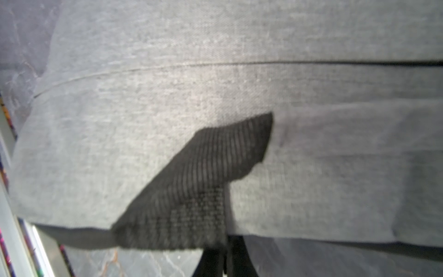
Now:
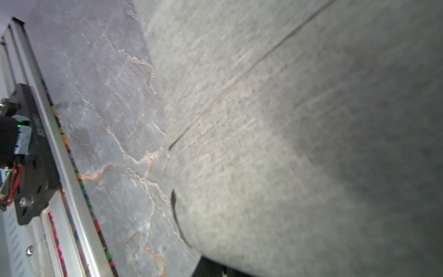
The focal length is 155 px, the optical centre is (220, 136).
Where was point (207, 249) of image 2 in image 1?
moved
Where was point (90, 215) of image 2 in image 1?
hidden
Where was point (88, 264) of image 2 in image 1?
[34, 248]
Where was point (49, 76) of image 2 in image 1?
out of view
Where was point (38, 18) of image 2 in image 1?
out of view
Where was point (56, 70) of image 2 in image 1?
out of view
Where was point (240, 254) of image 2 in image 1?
moved
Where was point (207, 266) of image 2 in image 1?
on the gripper
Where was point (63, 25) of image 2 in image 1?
out of view
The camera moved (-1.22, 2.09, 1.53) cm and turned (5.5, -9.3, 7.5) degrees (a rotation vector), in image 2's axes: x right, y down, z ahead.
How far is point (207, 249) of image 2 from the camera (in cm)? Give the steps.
Match in image 1: it moved, so can't triangulate
Estimated depth ≈ 7.1 cm
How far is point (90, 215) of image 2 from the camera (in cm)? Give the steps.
Match in image 1: hidden, so can't triangulate
Estimated depth ≈ 16.0 cm
